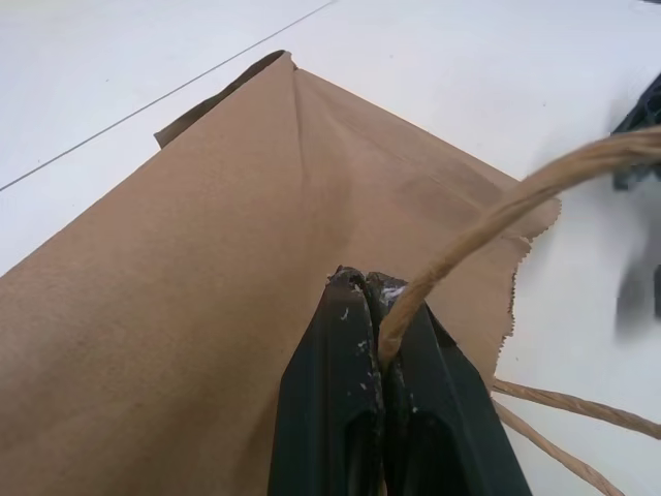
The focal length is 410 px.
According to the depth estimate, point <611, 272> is 21.4 cm from the camera.
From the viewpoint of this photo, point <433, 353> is 6.4 cm away.
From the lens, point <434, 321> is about 7.3 cm away.
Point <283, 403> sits 6.2 cm from the camera.
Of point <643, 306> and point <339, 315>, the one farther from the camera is point <643, 306>.
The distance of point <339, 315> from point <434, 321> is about 1.7 cm.
